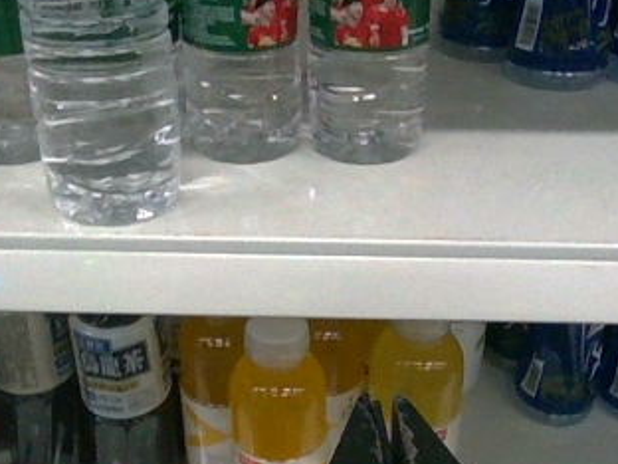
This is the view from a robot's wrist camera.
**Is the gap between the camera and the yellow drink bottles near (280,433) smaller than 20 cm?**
No.

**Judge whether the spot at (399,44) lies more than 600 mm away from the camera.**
No.

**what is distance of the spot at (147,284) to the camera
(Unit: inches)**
14.0 in.

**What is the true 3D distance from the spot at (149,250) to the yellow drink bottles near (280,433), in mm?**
185 mm.

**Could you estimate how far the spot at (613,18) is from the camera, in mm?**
533 mm.

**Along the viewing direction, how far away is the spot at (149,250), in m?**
0.358 m.

